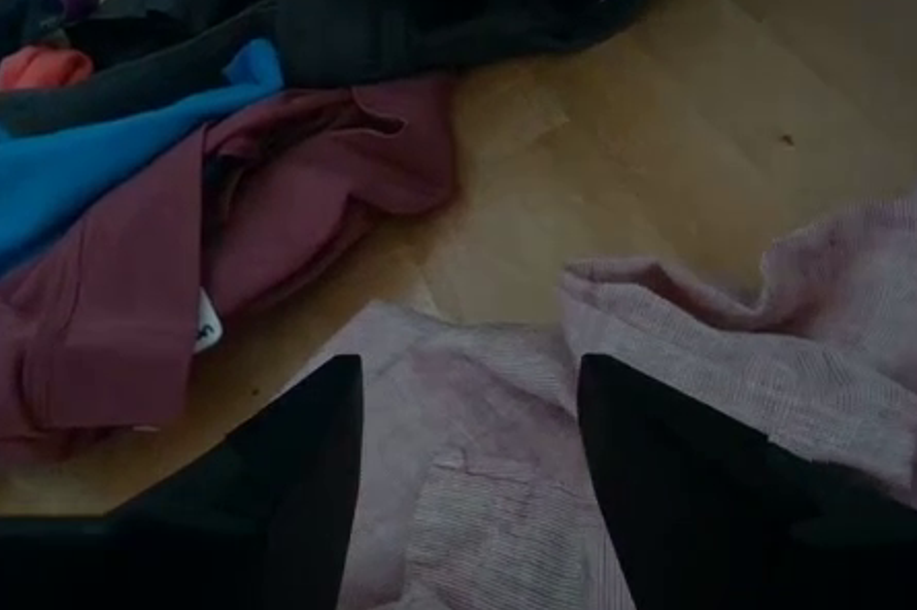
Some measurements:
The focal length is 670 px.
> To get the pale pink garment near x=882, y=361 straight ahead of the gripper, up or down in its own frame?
down
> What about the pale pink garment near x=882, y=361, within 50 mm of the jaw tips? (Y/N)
N
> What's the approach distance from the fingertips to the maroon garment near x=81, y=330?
109 mm
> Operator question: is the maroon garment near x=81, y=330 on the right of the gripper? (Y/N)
N
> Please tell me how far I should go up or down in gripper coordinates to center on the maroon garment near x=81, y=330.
down 46 mm
